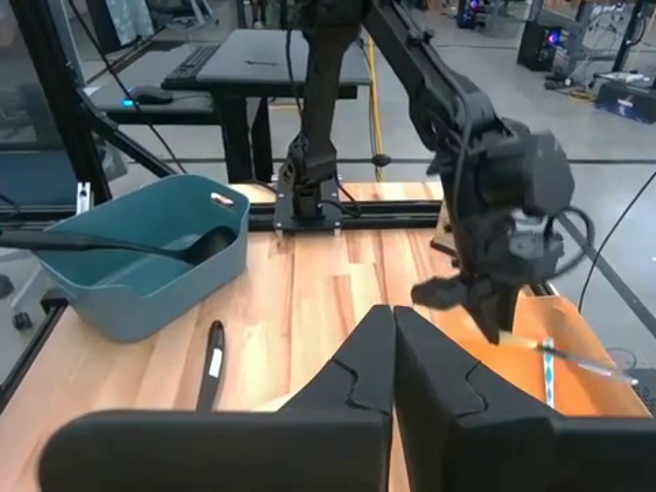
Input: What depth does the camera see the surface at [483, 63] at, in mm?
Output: 5170mm
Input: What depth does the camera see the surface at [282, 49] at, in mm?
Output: 1389mm
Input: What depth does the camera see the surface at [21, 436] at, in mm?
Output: 513mm
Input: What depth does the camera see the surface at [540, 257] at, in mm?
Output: 413mm
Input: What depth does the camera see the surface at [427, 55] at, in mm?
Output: 480mm
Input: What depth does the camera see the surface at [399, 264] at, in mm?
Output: 762mm
